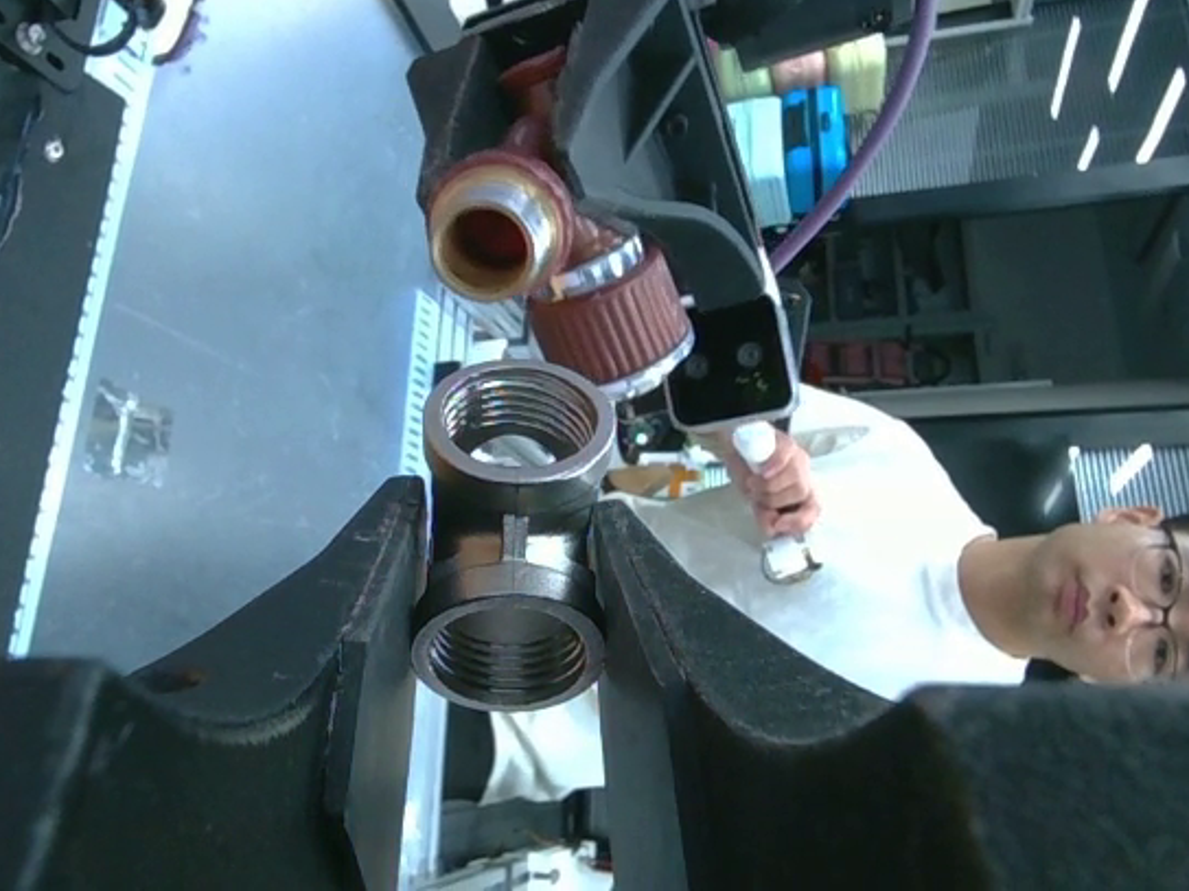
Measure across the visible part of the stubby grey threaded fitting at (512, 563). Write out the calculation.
Real size ~ 4.8 cm
Edge pixels: (505, 711), (523, 361)
Size in pixels = sqrt((523 - 505)**2 + (711 - 361)**2) = 350 px
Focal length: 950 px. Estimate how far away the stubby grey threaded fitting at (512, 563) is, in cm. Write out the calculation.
Depth = focal length * real size / size in pixels = 950 * 4.8 / 350 = 13.0 cm
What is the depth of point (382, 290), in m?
0.767
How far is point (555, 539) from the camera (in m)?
0.123
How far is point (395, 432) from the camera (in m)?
0.767
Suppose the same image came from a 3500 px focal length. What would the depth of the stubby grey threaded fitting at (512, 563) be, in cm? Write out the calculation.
Depth = focal length * real size / size in pixels = 3500 * 4.8 / 350 = 48.0 cm
